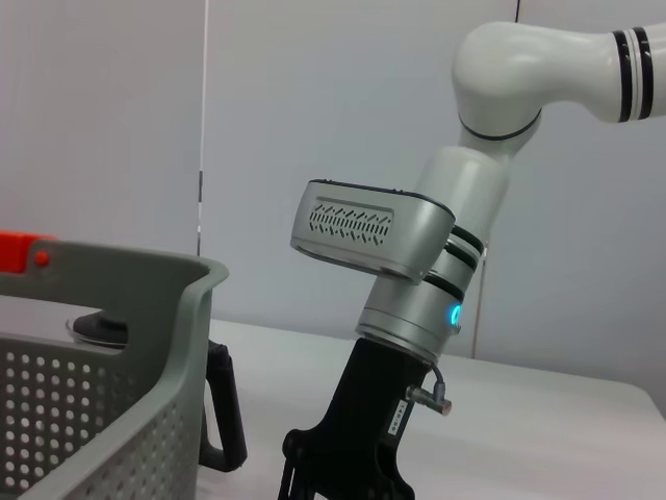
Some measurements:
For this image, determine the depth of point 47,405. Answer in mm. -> 381 millimeters.
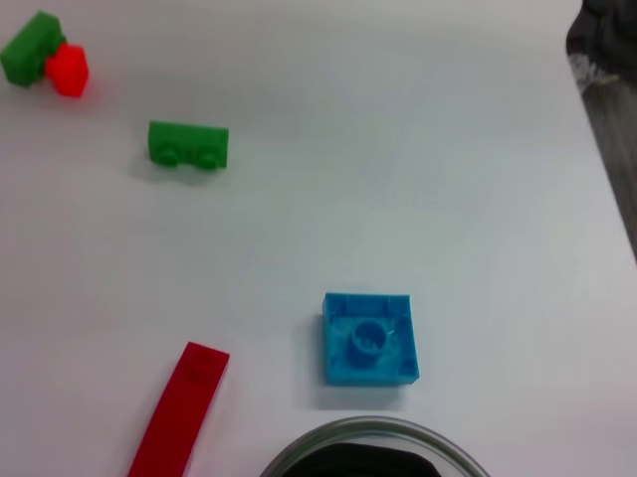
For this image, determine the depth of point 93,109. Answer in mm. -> 261 millimeters.
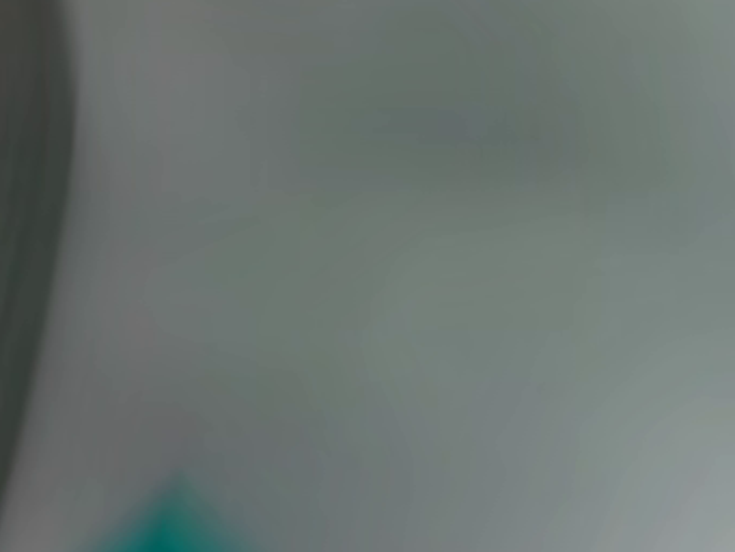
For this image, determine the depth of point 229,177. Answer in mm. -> 308 millimeters.
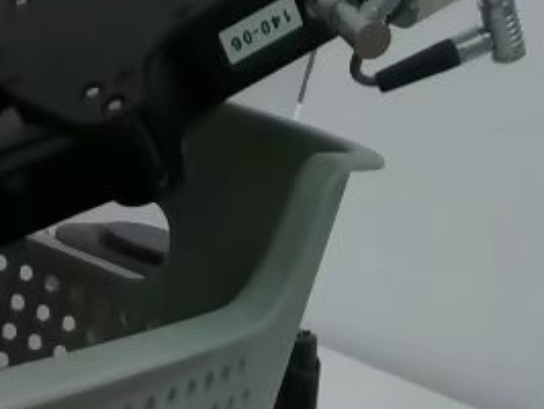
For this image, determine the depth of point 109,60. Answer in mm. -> 309 millimeters.
